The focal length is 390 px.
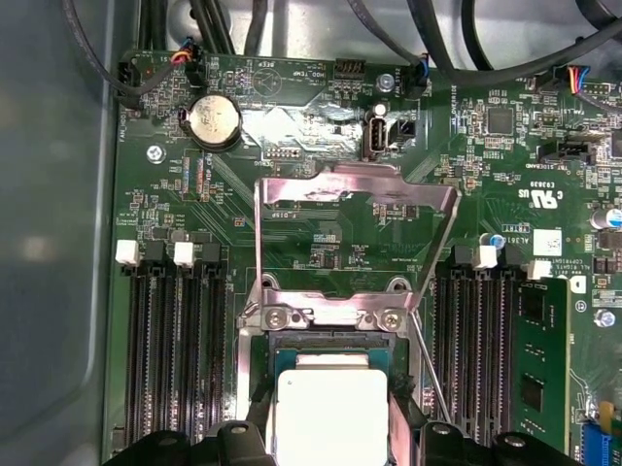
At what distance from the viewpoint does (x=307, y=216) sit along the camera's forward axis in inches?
6.36

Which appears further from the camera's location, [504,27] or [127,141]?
[504,27]

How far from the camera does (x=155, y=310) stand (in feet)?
0.502

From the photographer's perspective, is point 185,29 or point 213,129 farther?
point 185,29

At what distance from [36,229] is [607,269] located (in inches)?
8.66

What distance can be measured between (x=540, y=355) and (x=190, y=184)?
153mm

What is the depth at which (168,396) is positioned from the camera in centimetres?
15.3

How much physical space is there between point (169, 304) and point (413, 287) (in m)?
0.100

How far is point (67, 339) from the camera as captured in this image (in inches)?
5.11

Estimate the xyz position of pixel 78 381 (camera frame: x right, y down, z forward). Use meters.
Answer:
(-0.084, 0.052, 0.138)

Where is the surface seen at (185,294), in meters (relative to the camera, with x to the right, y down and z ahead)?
(-0.050, 0.023, 0.154)

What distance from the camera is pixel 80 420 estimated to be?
139 mm

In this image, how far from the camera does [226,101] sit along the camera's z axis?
15.5cm

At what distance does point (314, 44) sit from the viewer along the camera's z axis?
17.9 centimetres

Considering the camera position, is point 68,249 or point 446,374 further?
point 446,374

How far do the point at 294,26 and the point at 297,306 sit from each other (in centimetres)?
12.9

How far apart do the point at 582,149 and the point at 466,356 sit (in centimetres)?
10.1

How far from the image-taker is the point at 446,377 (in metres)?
0.161

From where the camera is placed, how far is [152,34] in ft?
0.571

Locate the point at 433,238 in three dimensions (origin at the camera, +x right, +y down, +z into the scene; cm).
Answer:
(5.0, 0.0, 15.6)

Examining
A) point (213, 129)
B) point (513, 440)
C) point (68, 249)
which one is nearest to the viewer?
point (513, 440)

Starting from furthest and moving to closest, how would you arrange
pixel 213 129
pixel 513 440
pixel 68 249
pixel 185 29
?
pixel 185 29 > pixel 213 129 > pixel 68 249 > pixel 513 440

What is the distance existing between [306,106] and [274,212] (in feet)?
0.155
